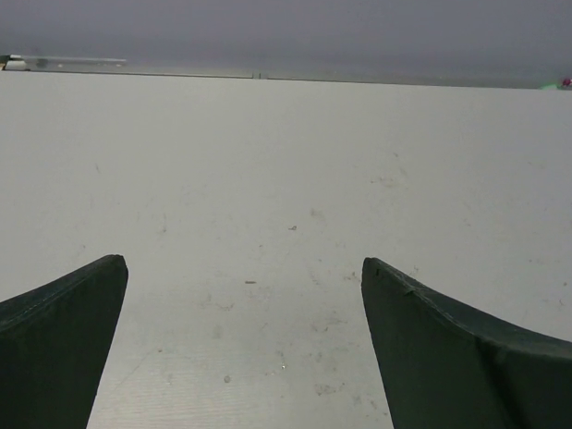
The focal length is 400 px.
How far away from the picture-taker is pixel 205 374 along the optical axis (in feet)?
1.328

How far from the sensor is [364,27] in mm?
649

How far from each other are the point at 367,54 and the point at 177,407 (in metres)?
0.608

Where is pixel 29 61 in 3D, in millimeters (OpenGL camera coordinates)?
(-421, 251, -622)

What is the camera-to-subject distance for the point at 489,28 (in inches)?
26.48

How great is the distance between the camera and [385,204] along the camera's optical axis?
21.84 inches

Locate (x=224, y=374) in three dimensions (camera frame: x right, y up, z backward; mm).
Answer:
(-65, -166, -408)

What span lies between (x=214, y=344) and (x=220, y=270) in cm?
8.7

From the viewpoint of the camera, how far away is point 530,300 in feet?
1.659

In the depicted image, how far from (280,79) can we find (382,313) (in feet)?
2.064

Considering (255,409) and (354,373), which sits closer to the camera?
(255,409)

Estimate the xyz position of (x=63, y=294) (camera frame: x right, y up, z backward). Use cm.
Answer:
(-5.7, -2.0, -9.7)

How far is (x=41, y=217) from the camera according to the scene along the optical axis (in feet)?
1.547

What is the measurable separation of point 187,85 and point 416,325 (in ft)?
1.996

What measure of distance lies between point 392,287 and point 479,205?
517 millimetres

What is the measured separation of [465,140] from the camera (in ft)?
2.108

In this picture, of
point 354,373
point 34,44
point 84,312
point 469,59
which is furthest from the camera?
point 469,59

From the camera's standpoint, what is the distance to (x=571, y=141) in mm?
674

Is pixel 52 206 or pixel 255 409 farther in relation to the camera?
pixel 52 206

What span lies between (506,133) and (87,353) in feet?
2.331

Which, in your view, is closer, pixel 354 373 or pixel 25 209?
pixel 354 373

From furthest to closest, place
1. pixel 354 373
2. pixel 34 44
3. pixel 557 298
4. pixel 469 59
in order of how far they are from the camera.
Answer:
pixel 469 59
pixel 34 44
pixel 557 298
pixel 354 373

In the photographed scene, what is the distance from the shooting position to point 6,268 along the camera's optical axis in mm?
432
